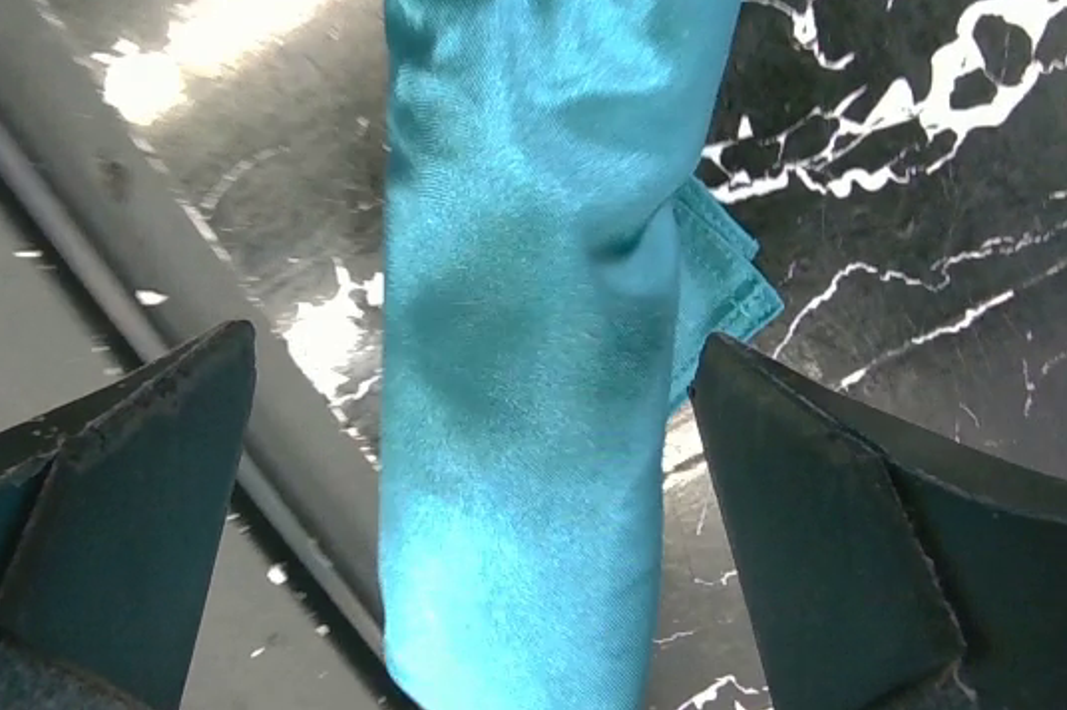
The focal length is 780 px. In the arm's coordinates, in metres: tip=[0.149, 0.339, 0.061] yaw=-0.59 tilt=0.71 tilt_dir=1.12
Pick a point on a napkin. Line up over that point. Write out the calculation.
Napkin: at (526, 261)
Where the gripper would land: (468, 342)
Gap right in the image: about 0.011 m
Gap up in the image: about 0.017 m
Image right, in the arm's axes = (cos(yaw), sin(yaw)) = (cos(-0.59), sin(-0.59)) = (0.831, -0.556)
Image up, in the arm's axes = (-sin(yaw), cos(yaw)) = (0.556, 0.831)
Move = gap right * image right + gap up * image up = 0.011 * (0.831, -0.556) + 0.017 * (0.556, 0.831) = (0.019, 0.008) m
New position = tip + move = (0.149, 0.339) + (0.019, 0.008) = (0.168, 0.347) m
Length of the move = sqrt(0.019^2 + 0.008^2) = 0.021 m
Lined up before the move (within 0.02 m)? 0.021 >= 0.02, so no
